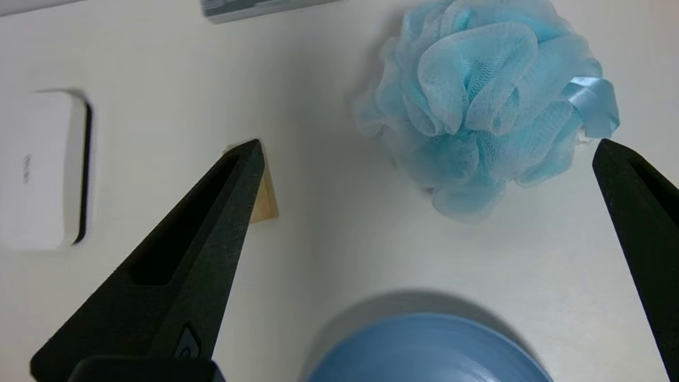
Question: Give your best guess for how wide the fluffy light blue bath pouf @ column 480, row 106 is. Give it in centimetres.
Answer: ~12.8 centimetres

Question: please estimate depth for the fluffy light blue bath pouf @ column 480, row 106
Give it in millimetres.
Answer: ~228 millimetres

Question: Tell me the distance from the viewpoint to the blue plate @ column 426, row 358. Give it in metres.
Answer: ~0.312 metres

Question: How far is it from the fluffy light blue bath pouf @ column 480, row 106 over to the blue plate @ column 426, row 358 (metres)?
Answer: ~0.190 metres

